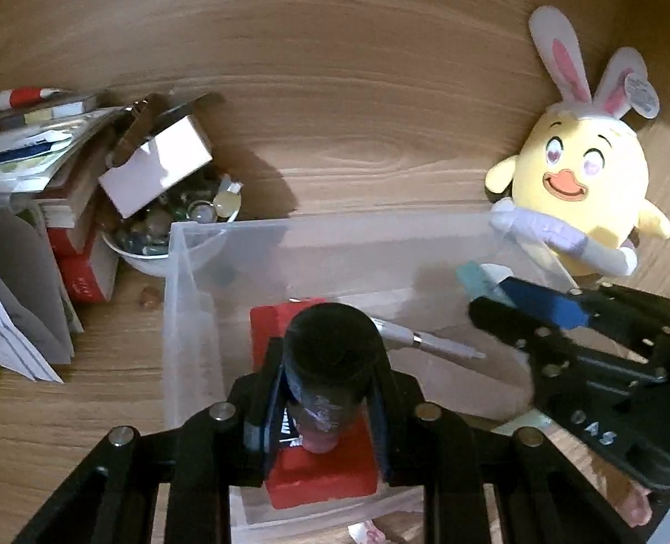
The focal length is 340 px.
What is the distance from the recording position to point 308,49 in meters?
0.22

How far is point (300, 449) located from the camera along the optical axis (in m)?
0.15

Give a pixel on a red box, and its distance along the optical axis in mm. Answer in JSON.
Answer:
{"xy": [322, 480], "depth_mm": 141}

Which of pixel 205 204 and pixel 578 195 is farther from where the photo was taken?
pixel 578 195

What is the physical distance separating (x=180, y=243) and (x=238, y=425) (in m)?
0.12

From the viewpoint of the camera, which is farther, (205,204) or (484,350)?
(484,350)

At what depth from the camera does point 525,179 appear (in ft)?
0.99

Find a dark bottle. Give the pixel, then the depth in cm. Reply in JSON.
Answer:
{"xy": [331, 340], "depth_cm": 9.9}

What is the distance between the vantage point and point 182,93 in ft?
0.71

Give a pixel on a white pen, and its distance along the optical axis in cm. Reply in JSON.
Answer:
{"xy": [433, 343], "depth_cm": 22.6}

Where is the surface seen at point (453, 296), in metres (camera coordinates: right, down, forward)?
(0.100, 0.021, 0.277)

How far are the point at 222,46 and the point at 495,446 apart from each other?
0.901 ft

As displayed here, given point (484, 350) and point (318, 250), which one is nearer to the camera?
point (318, 250)

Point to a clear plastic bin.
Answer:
(328,224)

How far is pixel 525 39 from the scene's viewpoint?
0.24 meters

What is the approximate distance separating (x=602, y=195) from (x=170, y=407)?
0.35 m

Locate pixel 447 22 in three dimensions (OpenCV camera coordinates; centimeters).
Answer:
(9.8, -21.3, 22.4)

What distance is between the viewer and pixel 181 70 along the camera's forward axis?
0.668 ft

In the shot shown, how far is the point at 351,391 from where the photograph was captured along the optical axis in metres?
0.09

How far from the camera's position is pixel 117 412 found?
0.553 feet

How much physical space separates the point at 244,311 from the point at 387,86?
0.22 meters
